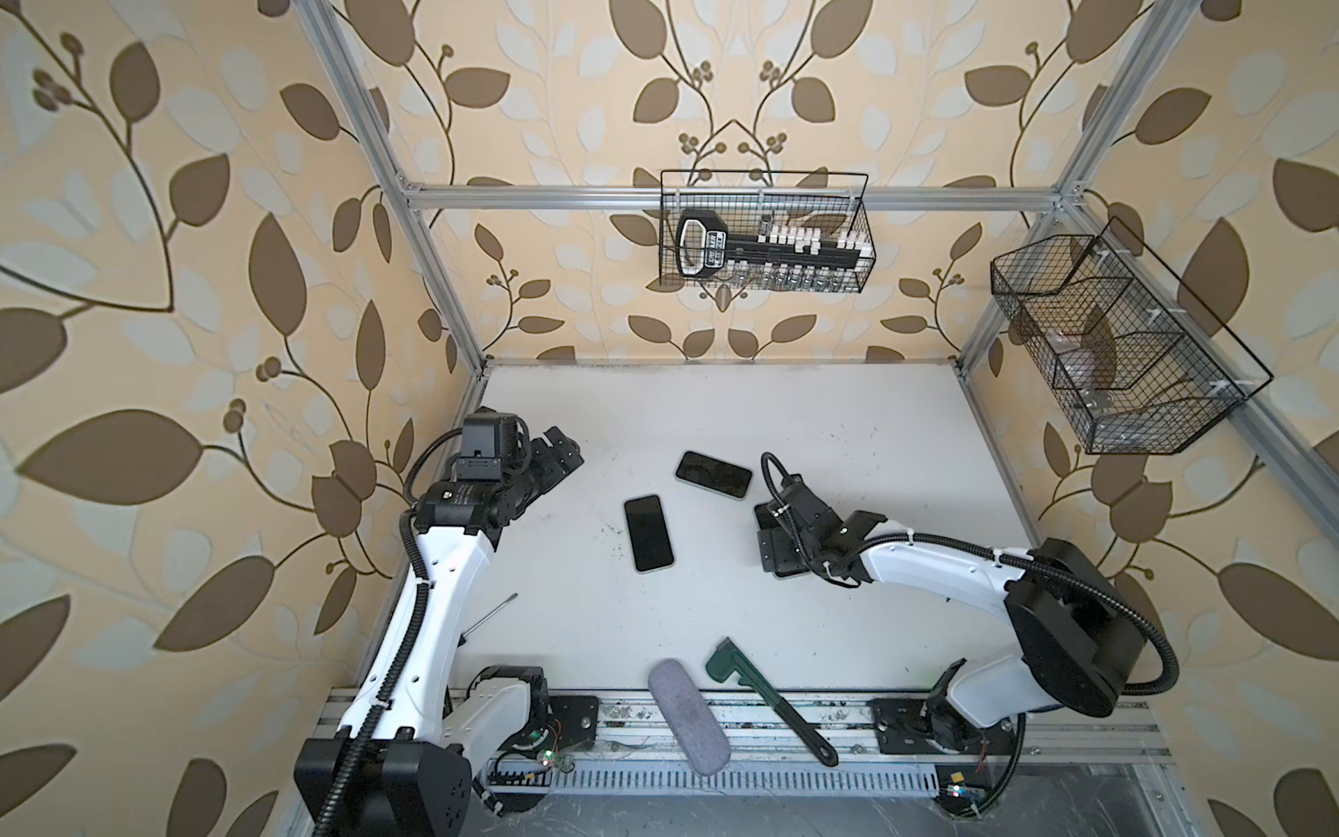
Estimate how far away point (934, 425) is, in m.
1.107
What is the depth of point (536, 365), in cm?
123.1
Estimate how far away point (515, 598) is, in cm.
87.8
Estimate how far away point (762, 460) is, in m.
0.726
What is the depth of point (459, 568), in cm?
47.3
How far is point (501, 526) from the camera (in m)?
0.536
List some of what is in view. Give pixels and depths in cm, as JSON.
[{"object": "left black smartphone", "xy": [651, 548], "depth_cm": 92.5}]
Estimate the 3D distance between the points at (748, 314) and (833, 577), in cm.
67.1
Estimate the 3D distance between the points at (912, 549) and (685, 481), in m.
0.508
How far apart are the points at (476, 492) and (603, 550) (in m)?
0.447
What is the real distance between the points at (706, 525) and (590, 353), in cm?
53.9
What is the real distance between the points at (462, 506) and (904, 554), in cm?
47.4
